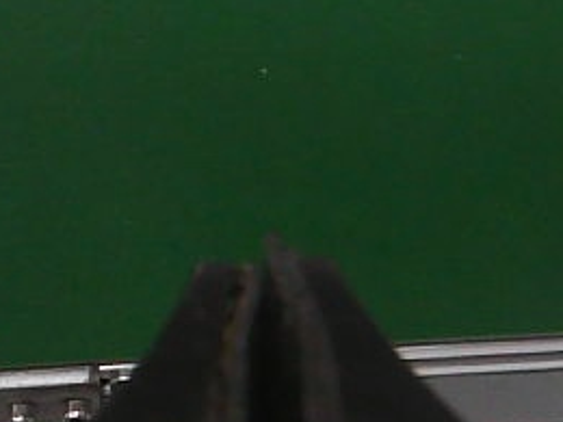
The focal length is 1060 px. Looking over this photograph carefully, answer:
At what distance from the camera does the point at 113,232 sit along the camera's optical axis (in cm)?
30.7

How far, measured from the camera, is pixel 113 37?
0.343 metres

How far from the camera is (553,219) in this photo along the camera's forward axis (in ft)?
1.037

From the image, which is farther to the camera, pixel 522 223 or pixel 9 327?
pixel 522 223

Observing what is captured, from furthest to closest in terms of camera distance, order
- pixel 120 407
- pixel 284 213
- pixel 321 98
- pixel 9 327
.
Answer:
pixel 321 98 > pixel 284 213 > pixel 9 327 > pixel 120 407

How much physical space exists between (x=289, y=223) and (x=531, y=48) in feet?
0.345

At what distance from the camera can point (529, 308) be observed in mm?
302

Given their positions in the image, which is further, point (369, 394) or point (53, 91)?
point (53, 91)

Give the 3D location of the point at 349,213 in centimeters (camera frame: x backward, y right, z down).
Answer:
(-31.4, 2.0, 0.1)

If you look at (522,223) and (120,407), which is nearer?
(120,407)

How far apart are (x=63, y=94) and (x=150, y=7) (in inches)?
1.74

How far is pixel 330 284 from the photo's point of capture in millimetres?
110

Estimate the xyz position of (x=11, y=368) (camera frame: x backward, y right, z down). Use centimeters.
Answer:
(-28.6, -7.1, 4.1)

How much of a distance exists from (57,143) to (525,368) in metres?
0.151

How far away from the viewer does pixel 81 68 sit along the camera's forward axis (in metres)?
0.336

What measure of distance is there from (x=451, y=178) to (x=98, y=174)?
106 millimetres

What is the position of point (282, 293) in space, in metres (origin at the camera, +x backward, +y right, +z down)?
(-0.110, 0.000, 0.008)

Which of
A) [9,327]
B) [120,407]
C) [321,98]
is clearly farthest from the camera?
[321,98]

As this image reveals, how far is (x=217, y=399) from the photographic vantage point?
0.087 metres

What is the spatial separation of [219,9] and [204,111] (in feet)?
0.138

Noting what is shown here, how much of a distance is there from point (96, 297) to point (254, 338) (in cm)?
19.8

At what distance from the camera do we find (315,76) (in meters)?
0.339

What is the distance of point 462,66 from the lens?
344 millimetres
